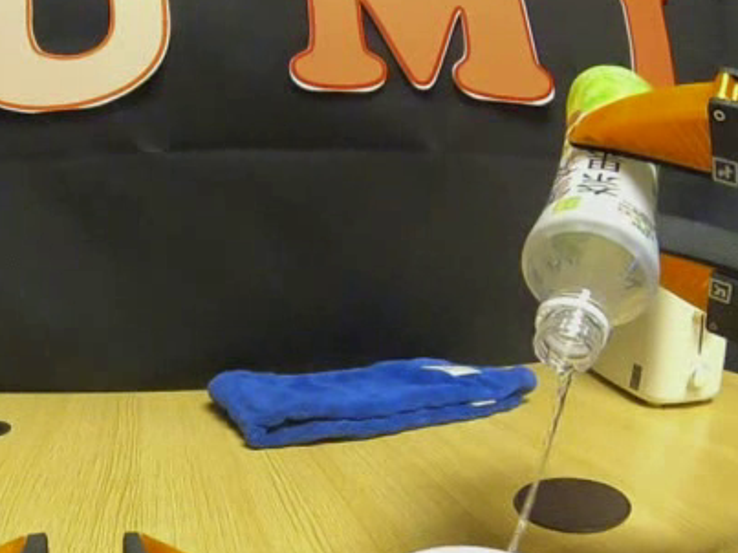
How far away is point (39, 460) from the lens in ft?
1.474

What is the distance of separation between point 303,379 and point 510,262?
13.71 inches

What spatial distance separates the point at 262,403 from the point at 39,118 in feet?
1.556

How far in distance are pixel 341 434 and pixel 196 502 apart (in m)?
0.200

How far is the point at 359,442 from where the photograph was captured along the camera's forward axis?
1.976 feet

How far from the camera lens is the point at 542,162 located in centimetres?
81.6

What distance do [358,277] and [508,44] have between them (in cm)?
43.2

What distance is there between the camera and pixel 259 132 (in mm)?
702

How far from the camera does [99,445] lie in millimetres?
513

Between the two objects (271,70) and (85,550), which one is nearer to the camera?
(85,550)

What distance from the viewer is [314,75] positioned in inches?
27.94

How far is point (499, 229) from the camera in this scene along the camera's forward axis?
2.655ft

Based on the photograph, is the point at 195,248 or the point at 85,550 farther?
the point at 195,248

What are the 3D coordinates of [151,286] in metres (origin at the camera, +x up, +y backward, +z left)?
(-0.014, -0.686, 0.268)

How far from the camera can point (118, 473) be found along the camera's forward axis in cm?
45.3

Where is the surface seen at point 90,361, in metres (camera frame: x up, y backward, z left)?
(-0.126, -0.673, 0.348)

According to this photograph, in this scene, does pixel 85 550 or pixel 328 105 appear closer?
pixel 85 550

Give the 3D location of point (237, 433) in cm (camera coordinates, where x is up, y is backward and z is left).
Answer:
(-18.9, -59.6, 13.2)

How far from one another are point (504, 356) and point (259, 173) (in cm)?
45.2

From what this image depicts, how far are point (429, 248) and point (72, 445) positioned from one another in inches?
20.26

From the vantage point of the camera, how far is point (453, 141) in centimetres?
76.7
